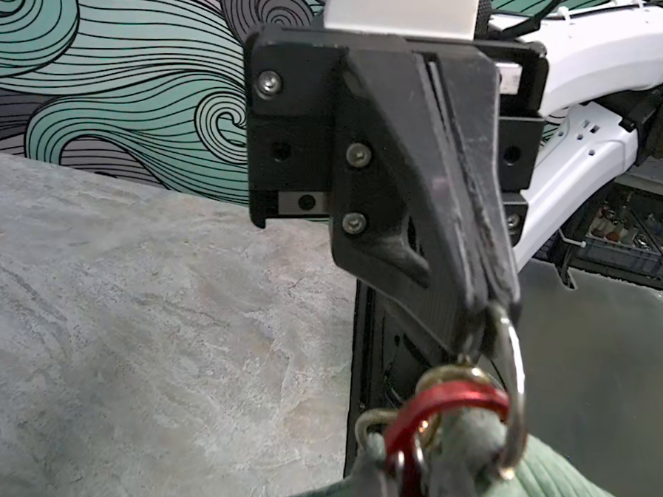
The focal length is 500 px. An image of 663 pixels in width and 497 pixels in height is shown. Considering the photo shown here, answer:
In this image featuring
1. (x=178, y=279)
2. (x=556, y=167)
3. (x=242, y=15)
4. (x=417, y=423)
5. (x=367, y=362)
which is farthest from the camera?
(x=242, y=15)

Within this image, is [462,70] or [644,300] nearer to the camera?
[462,70]

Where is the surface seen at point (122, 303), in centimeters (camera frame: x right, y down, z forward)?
(-20.3, 4.8, 54.8)

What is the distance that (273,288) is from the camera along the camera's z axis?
23.63 inches

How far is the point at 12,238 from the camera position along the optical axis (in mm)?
594

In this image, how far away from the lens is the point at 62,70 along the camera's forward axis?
70.7 centimetres

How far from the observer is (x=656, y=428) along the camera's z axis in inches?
20.77

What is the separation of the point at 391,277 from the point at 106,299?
0.473m

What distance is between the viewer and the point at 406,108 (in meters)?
0.123

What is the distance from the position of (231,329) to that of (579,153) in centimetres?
37.5

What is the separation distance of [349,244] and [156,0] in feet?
1.990

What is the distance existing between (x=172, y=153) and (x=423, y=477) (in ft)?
2.379

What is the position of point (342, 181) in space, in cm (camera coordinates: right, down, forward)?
(0.4, -1.9, 15.1)

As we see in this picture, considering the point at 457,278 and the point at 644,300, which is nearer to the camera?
the point at 457,278

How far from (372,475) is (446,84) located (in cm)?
9.0

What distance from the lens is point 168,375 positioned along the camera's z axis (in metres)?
0.490

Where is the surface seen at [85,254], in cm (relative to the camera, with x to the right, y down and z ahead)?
(-26.0, 0.2, 59.4)

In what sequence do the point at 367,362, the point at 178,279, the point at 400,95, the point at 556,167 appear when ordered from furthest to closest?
the point at 178,279 > the point at 367,362 > the point at 556,167 > the point at 400,95

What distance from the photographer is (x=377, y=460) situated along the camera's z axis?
0.094 m

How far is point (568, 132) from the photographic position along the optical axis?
0.390m

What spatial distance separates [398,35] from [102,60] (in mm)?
650

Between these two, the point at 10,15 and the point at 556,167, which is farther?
the point at 10,15

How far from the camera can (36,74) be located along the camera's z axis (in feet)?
2.341
